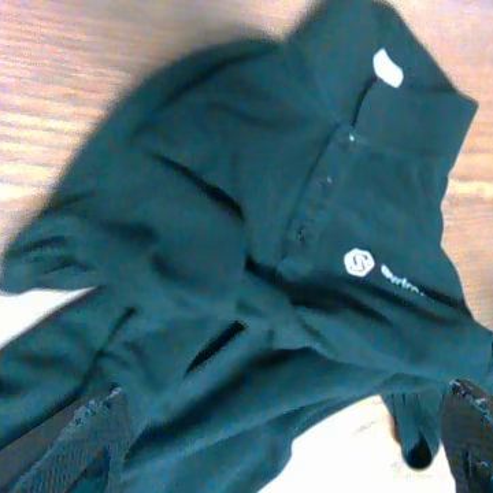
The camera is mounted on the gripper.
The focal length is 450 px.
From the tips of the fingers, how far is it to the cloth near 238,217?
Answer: approx. 22.8 centimeters
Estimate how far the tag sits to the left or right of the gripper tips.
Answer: right: 8.6 centimeters
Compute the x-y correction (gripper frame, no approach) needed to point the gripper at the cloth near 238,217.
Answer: left: 3.4 centimeters and down: 4.7 centimeters
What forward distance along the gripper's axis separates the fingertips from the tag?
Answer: approx. 33.7 centimeters
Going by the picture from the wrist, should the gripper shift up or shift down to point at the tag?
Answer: up
